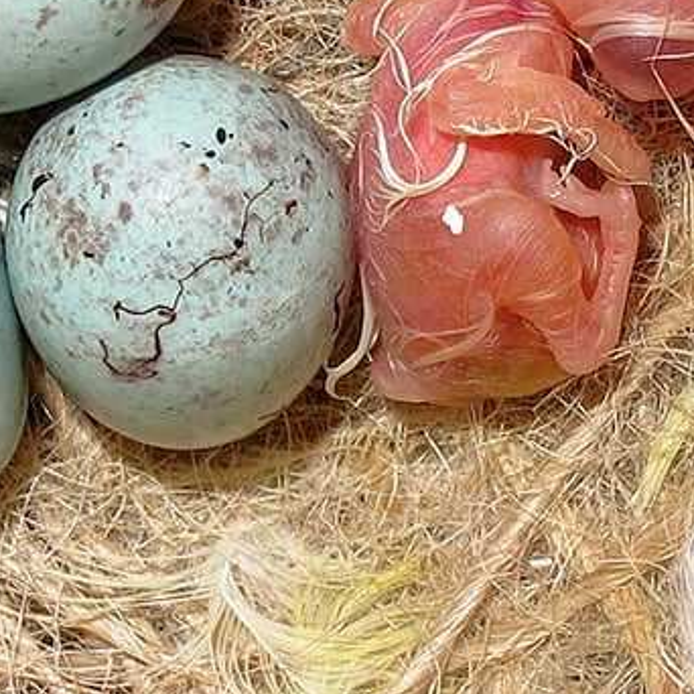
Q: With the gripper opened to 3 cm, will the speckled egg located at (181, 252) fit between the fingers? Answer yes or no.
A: yes
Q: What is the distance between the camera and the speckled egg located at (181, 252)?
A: 10.1 cm
